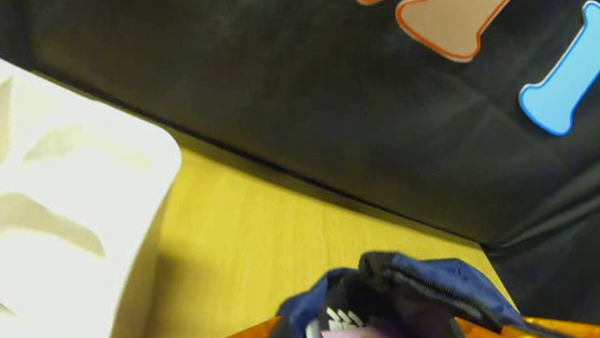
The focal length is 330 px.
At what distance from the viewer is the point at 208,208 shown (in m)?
0.414

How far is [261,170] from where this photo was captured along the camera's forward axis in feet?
1.703

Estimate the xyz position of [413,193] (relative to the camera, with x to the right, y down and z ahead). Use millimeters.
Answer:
(198, 49, 536)

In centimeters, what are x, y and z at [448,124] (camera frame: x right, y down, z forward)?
(22.1, -8.0, 44.4)

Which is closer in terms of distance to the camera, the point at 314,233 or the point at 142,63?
the point at 142,63

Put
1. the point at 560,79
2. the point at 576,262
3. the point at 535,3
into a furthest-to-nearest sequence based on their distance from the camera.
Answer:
1. the point at 576,262
2. the point at 560,79
3. the point at 535,3

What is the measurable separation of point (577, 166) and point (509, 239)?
24.7cm

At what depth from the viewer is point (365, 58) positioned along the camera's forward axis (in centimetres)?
36.5

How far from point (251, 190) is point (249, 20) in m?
0.272

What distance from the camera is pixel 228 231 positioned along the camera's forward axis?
40.4 cm

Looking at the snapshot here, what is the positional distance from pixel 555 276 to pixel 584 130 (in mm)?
376

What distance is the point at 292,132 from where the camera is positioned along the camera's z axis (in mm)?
442

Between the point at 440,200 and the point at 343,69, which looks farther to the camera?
the point at 440,200

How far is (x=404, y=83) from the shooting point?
0.395 m

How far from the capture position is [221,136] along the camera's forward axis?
455 mm

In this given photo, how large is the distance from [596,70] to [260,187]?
621 mm

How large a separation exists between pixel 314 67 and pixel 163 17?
20.5 centimetres

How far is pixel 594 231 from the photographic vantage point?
1.513 ft

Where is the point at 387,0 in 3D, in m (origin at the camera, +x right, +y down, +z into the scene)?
(0.086, -0.219, 0.309)

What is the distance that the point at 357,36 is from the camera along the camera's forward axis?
343 mm

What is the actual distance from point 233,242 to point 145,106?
0.822 feet

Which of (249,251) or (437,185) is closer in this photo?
(249,251)

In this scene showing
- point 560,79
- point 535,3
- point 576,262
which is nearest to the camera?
point 535,3
